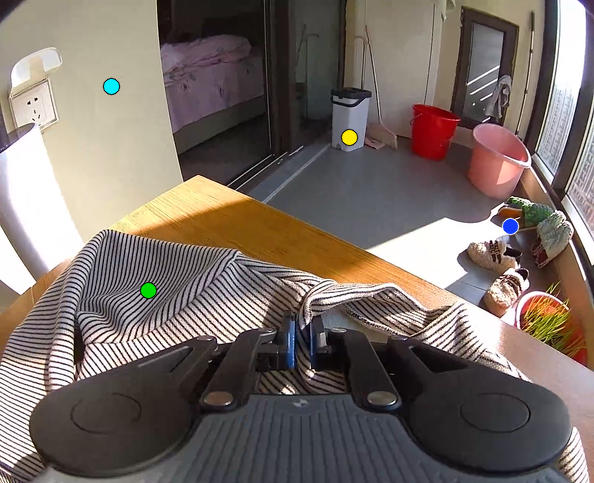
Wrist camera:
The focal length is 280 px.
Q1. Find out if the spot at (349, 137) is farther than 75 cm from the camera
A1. Yes

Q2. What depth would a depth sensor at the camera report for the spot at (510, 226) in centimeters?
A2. 111.0 cm

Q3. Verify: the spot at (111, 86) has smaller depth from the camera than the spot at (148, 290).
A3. No

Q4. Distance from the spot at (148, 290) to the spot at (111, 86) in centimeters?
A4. 59.2 cm

